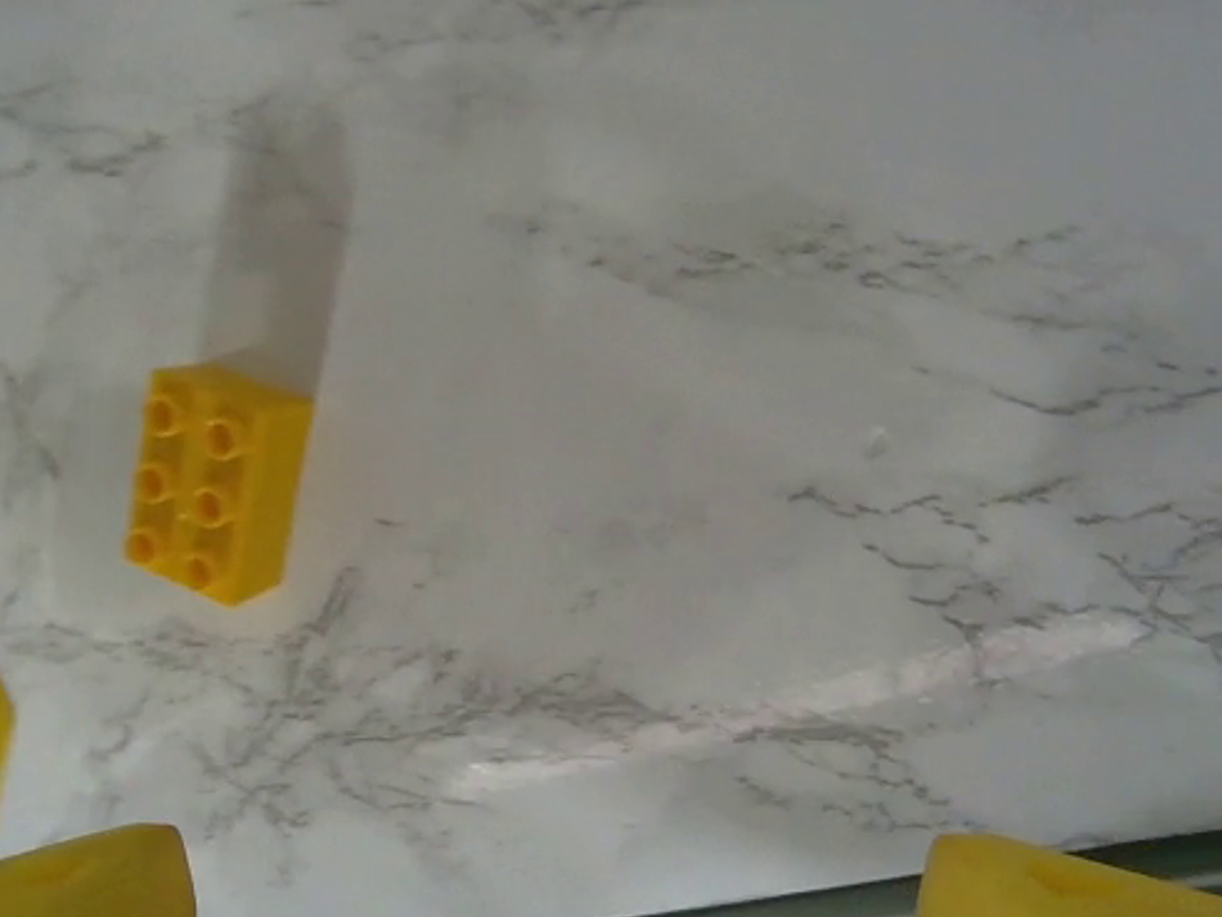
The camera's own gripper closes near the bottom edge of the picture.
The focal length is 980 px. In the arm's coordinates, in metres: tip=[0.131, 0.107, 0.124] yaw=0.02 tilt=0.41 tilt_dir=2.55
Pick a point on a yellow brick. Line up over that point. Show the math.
Yellow brick: at (222, 448)
Going straight down, the gripper lands at: (752, 575)
Offset right in the image ≈ -0.112 m
Offset up in the image ≈ 0.024 m
Image right, in the arm's axes = (cos(yaw), sin(yaw)) = (cos(0.02), sin(0.02)) = (1.000, 0.020)
Image up, in the arm's axes = (-sin(yaw), cos(yaw)) = (-0.020, 1.000)
Move = offset right × image right + offset up × image up = -0.112 × (1.000, 0.020) + 0.024 × (-0.020, 1.000) = (-0.112, 0.022) m
Goal = tip + move = (0.131, 0.107) + (-0.112, 0.022) = (0.019, 0.129) m
Length of the move = √((-0.112)² + 0.022²) = 0.114 m
Lined up before moving (within 0.02 m)? 0.114 ≥ 0.02, so no
